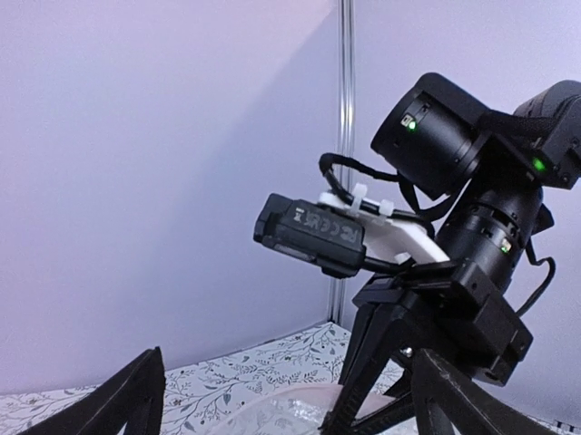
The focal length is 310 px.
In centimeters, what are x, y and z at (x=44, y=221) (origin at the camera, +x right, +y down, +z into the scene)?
(-40.3, 1.4, 40.3)

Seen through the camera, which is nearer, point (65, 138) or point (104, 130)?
point (65, 138)

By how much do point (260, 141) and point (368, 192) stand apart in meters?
0.298

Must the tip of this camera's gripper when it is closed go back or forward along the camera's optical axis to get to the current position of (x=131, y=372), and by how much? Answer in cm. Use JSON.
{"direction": "back", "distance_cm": 2.0}

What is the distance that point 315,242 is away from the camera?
0.454 feet

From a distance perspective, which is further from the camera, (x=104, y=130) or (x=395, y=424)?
(x=104, y=130)

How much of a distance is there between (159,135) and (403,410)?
536 millimetres

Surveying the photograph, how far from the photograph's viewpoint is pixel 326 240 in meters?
0.139

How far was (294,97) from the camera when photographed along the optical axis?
26.72 inches

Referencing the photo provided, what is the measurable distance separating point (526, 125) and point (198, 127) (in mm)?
527

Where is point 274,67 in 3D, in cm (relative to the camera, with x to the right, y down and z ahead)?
(-2.9, -32.4, 63.5)

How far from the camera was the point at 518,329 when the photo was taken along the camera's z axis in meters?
0.108

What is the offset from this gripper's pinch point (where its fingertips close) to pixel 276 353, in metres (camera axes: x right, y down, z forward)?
(-0.025, 0.262, 0.550)

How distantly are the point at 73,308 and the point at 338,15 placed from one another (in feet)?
3.049

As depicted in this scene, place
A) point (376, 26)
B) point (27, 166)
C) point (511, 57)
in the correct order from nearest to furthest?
1. point (27, 166)
2. point (511, 57)
3. point (376, 26)

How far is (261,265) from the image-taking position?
0.683 metres

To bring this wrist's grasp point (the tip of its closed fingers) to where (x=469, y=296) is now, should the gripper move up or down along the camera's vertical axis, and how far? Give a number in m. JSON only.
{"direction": "up", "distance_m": 0.017}

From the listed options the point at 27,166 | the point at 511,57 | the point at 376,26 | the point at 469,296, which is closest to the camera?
the point at 469,296

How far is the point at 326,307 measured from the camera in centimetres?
83.3

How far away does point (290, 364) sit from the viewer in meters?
0.601

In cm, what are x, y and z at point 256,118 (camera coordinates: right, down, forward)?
(-6.5, -20.0, 62.7)

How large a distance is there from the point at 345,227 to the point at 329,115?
2.179ft

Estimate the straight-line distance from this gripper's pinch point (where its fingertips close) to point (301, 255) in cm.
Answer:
6.1

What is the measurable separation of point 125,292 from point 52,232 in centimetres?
17.3

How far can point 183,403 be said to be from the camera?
456 millimetres

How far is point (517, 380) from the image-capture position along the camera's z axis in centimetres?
44.0
